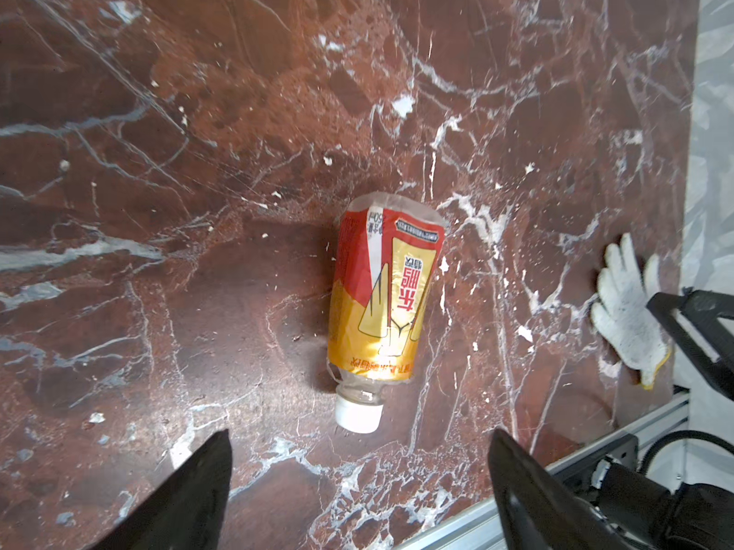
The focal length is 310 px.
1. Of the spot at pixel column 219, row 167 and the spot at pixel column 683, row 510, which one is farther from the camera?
the spot at pixel column 683, row 510
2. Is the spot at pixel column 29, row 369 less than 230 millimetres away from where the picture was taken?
yes
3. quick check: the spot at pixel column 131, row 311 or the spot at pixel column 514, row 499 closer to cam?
the spot at pixel column 514, row 499
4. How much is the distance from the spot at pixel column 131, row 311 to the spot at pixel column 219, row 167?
88 millimetres
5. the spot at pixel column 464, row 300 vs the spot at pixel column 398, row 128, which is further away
the spot at pixel column 464, row 300
